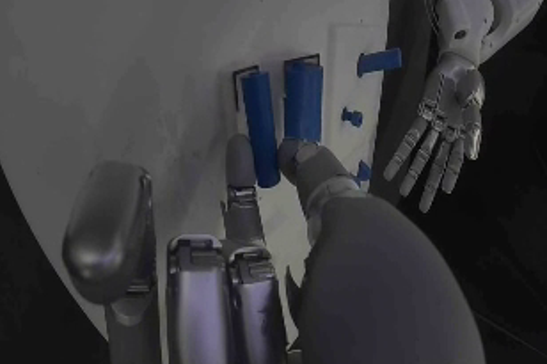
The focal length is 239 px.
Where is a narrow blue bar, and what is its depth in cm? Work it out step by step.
Pixel: (301, 98)
Endpoints: (284, 99), (322, 99)
Apparent span = 322 - 284 = 38 px
Actual span ~ 2.6 cm
Distance from the camera = focal length * actual span / apparent span = 239 * 2.6 / 38 = 16.4 cm
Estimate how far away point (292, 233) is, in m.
0.24
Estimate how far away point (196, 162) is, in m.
0.14
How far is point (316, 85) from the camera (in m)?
0.15
